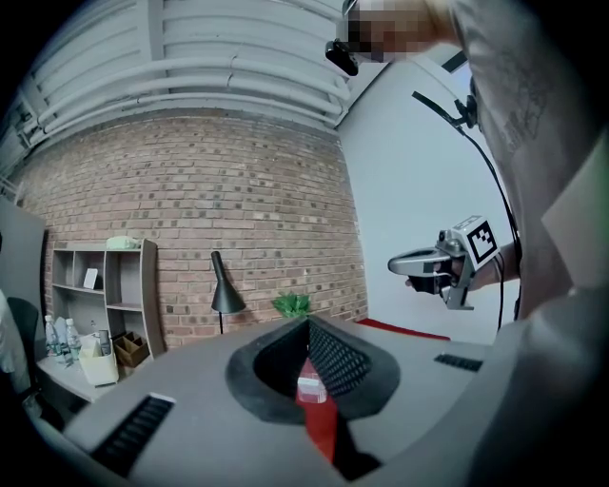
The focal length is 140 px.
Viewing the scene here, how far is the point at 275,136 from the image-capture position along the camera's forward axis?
1.042 meters

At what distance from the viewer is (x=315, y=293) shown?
3.023ft

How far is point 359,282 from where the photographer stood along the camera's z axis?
1.089m

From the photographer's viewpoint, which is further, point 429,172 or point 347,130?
point 347,130

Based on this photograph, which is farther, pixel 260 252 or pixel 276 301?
pixel 260 252

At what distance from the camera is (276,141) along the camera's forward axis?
1.035 m

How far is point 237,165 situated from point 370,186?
40.59 inches

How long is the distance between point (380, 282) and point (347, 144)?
1360 millimetres

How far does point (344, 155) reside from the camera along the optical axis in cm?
132.8

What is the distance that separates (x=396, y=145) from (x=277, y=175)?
918 mm

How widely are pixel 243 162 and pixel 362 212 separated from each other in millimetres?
1014

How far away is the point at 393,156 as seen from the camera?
87.4 cm

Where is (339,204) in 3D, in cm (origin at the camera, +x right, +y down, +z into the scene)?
(28.9, -33.5, 115.4)

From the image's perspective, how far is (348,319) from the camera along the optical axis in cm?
98.8

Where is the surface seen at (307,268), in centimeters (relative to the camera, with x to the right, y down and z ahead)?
(2.3, 16.1, 93.3)

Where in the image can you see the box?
[311,389]

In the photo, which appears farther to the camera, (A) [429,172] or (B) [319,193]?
(B) [319,193]

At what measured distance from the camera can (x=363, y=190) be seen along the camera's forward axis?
1.154 metres
